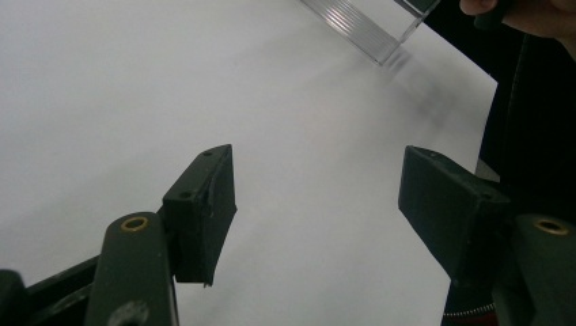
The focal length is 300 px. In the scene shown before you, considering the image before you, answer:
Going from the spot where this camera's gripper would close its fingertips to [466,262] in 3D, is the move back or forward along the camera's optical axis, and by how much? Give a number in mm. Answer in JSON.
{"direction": "back", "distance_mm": 39}

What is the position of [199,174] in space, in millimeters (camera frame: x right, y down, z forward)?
(-25, 3, 83)

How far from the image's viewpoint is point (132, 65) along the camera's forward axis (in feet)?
0.70

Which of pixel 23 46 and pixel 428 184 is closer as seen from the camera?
pixel 428 184

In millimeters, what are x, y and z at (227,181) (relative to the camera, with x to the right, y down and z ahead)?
(-20, 6, 97)

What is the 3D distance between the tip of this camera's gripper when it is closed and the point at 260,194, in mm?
95

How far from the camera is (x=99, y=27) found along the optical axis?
220mm

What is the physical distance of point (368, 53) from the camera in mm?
365

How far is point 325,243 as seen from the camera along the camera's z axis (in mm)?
200

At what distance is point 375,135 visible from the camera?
0.29 m

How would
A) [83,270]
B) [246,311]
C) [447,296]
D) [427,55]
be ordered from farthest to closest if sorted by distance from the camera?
[427,55] → [447,296] → [246,311] → [83,270]

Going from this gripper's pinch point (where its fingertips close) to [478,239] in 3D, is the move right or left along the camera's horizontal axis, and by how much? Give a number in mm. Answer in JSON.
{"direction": "right", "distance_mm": 36}

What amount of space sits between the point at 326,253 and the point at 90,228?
0.14 meters

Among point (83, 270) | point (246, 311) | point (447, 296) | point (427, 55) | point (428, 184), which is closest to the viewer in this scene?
point (83, 270)

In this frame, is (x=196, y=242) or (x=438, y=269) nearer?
(x=196, y=242)

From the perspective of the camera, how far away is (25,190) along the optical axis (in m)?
0.15

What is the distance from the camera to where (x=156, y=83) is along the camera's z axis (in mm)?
214

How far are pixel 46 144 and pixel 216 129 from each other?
9.8 cm

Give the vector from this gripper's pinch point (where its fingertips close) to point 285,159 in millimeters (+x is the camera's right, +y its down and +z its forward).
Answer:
(-11, -5, 113)

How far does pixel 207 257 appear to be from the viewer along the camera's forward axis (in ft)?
0.25

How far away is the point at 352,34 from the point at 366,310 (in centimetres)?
31.9

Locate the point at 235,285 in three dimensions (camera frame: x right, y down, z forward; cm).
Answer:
(-2.9, 6.8, 16.2)

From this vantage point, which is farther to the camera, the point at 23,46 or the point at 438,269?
the point at 438,269

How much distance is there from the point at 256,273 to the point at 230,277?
15mm

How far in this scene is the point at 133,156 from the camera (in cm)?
17.8

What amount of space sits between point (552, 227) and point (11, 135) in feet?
0.75

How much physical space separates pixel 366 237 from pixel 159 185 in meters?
0.15
